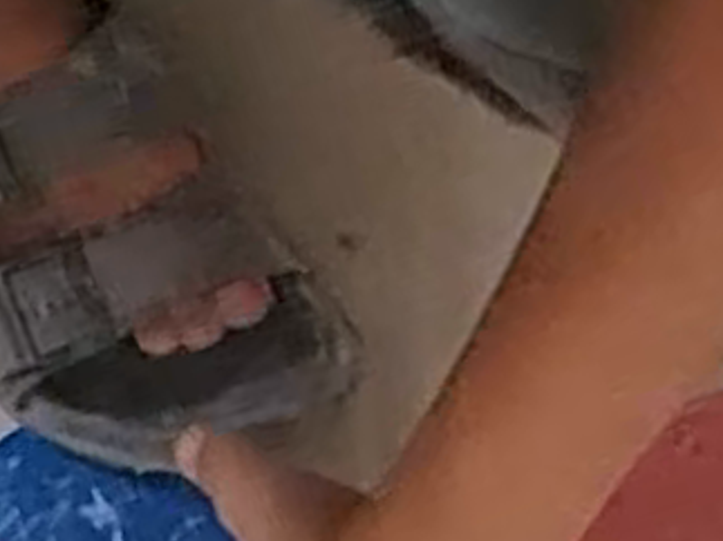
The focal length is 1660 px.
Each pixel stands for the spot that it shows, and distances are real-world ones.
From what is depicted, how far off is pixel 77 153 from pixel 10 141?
0.072 feet

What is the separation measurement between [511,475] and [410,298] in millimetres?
239

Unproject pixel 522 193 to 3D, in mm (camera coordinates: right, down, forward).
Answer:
(56, -27, 583)

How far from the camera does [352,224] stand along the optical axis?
0.614m

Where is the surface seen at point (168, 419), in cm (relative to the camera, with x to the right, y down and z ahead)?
(-6.6, 5.1, 57.2)

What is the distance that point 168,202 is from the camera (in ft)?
1.902

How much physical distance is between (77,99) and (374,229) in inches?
4.63

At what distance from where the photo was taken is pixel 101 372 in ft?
1.881

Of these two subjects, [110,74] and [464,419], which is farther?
[110,74]

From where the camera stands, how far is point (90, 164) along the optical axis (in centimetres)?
56.6

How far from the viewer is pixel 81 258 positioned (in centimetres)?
57.1

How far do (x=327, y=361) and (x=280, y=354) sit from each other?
0.66 inches

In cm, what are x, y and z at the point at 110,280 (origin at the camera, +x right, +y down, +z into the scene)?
(-8.5, 0.4, 57.3)

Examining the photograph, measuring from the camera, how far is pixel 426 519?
377 millimetres

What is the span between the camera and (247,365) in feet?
1.891

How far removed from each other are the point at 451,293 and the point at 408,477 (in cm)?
22.2

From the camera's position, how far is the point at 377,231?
0.610 metres

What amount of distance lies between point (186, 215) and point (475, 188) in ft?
0.334

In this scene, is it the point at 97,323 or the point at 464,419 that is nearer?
the point at 464,419

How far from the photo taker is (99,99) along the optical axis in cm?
56.2
